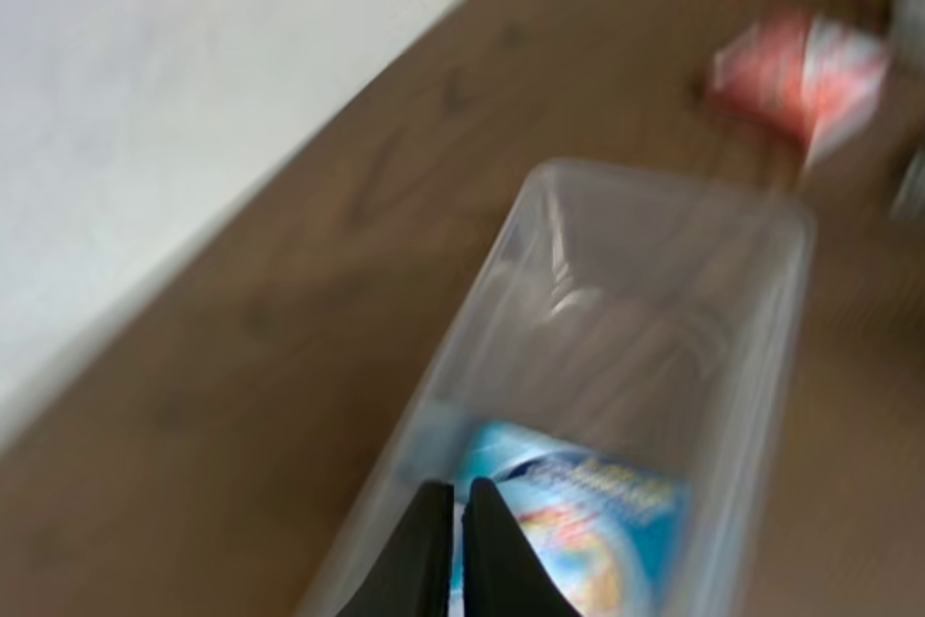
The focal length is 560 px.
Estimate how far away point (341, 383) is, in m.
0.36
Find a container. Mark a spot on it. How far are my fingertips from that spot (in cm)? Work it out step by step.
Where the fingertips would meet: at (440, 506), depth: about 9.5 cm
Container: at (615, 348), depth: about 34.1 cm
Forward = object depth - fingertip depth = 34.1 - 9.5 = 24.6 cm
Right of the fingertips: about 10.5 cm
Down from the fingertips: about -1.0 cm
Distance = sqrt(forward^2 + right^2 + down^2) = sqrt(24.6^2 + 10.5^2 + (-1.0)^2) = 26.8 cm
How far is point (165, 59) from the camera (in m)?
0.37
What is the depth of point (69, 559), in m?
0.33
